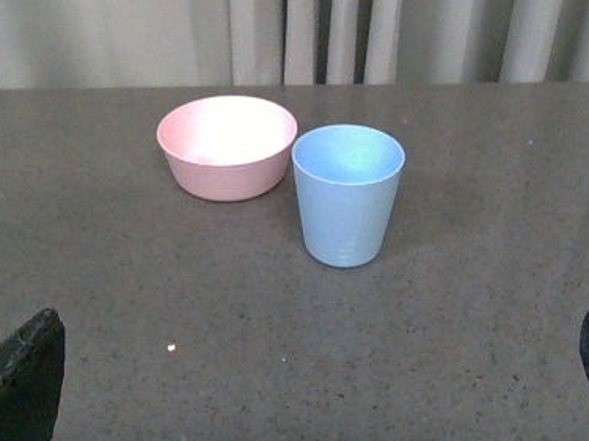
Approach-axis distance from fingertips to the cup at [347, 167], please. (Unit: cm) Tell me briefly. -> Around 33.3 cm to go.
Where does the cup at [347, 167] sit laterally compared with the fingertips in cm? Tell me briefly. -> Should be 4.9 cm right.
